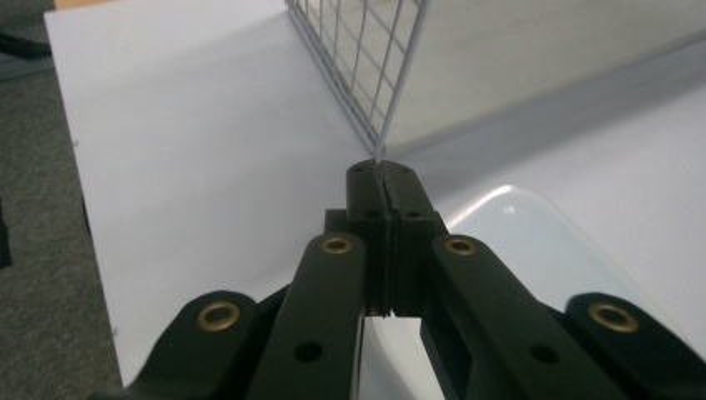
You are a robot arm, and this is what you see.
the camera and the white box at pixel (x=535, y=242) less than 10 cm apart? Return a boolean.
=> false
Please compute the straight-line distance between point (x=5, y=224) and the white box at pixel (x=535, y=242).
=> 113.5 cm
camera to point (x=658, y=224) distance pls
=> 25.5 cm
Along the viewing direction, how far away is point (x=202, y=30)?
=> 27.9 cm
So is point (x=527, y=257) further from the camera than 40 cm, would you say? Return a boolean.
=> false
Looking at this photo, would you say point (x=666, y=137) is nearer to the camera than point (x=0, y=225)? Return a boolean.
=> true
